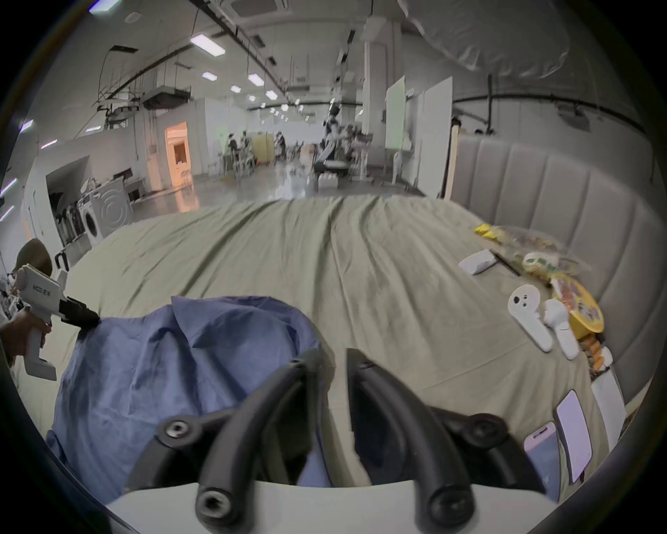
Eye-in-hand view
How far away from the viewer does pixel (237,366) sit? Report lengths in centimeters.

approximately 19.1 cm

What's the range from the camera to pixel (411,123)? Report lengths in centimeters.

approximately 280.9 cm

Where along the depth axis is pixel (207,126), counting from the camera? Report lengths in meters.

approximately 4.496 m

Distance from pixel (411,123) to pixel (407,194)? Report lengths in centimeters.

approximately 147.7 cm

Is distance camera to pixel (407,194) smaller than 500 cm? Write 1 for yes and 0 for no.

1

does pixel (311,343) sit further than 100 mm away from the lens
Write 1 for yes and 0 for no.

1

